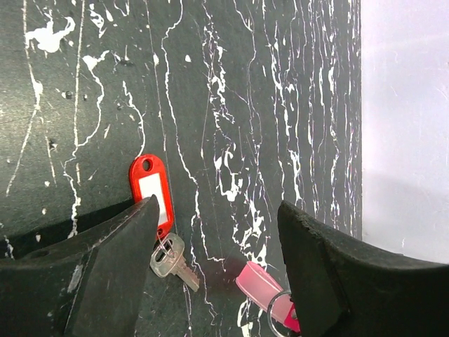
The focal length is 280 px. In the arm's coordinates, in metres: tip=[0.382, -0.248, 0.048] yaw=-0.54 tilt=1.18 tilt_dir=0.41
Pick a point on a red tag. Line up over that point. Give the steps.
Red tag: at (149, 180)
Going straight down, the gripper lands at: (173, 200)
Offset right in the picture ≈ -0.021 m
Offset up in the picture ≈ 0.013 m
Picture right, in the arm's axes = (cos(yaw), sin(yaw)) = (cos(-0.54), sin(-0.54)) = (0.858, -0.514)
Picture up, in the arm's axes = (-sin(yaw), cos(yaw)) = (0.514, 0.858)
Move = offset right × picture right + offset up × picture up = -0.021 × (0.858, -0.514) + 0.013 × (0.514, 0.858) = (-0.011, 0.022) m
Goal = tip + move = (0.382, -0.248) + (-0.011, 0.022) = (0.371, -0.226) m
Length of the move = √((-0.011)² + 0.022²) = 0.025 m
Lined up already (within 0.02 m)? 0.025 ≥ 0.02, so no
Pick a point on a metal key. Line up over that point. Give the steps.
Metal key: at (167, 259)
Going straight down, the gripper lands at: (173, 200)
Offset right in the picture ≈ -0.005 m
Offset up in the picture ≈ -0.034 m
Picture right, in the arm's axes = (cos(yaw), sin(yaw)) = (cos(-0.54), sin(-0.54)) = (0.858, -0.514)
Picture up, in the arm's axes = (-sin(yaw), cos(yaw)) = (0.514, 0.858)
Move = offset right × picture right + offset up × picture up = -0.005 × (0.858, -0.514) + (-0.034) × (0.514, 0.858) = (-0.022, -0.027) m
Goal = tip + move = (0.382, -0.248) + (-0.022, -0.027) = (0.360, -0.275) m
Length of the move = √((-0.022)² + (-0.027)²) = 0.035 m
Lined up already (within 0.02 m)? 0.035 ≥ 0.02, so no
